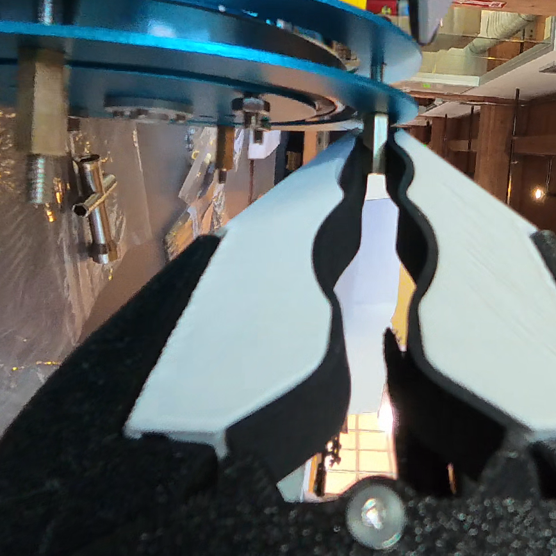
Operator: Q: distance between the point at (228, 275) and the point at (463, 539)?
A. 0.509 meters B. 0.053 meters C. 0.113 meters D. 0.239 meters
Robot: B. 0.053 meters
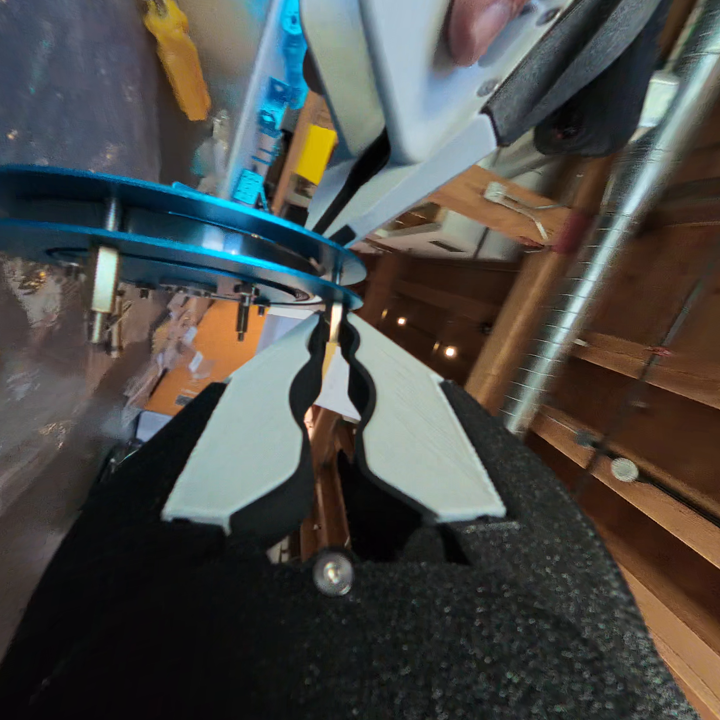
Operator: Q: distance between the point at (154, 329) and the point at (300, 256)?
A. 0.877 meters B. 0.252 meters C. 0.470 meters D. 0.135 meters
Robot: B. 0.252 meters
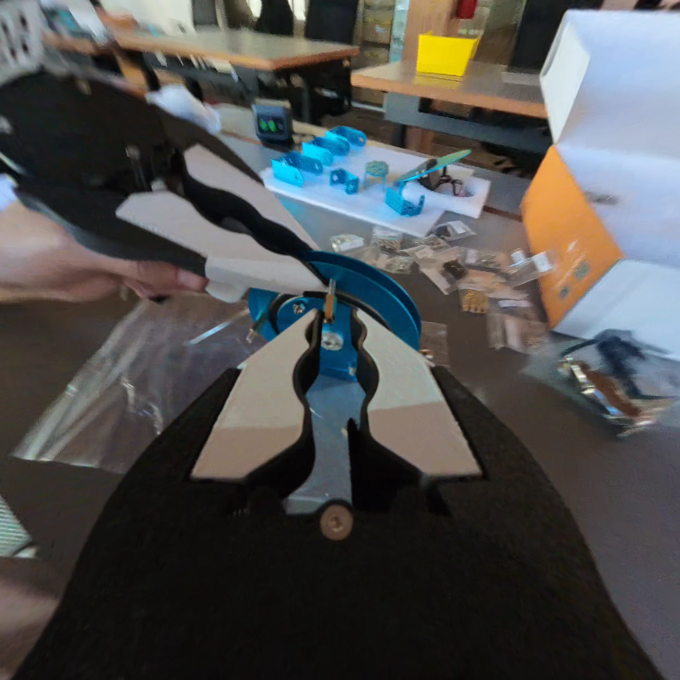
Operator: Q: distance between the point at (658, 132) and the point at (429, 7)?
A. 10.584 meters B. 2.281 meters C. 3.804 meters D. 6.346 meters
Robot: B. 2.281 meters
